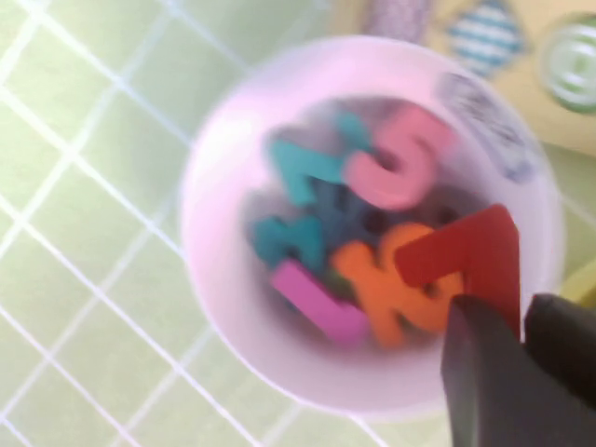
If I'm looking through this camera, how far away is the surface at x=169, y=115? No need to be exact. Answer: 24 cm
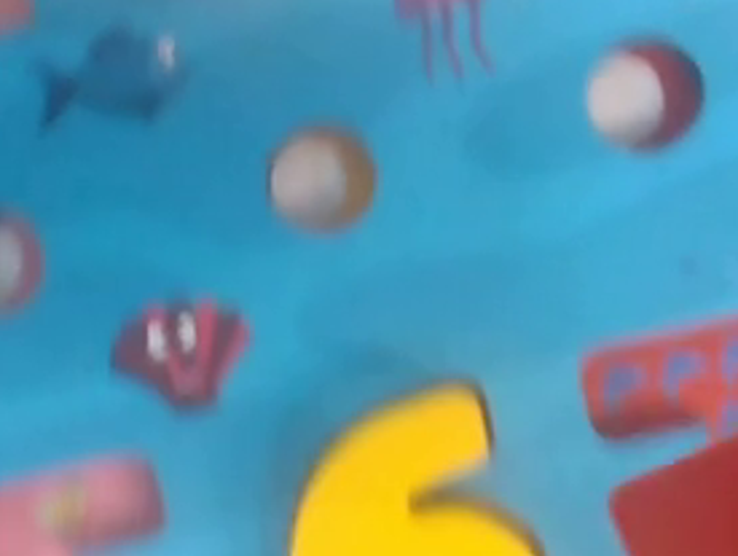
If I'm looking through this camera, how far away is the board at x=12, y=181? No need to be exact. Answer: 19 cm
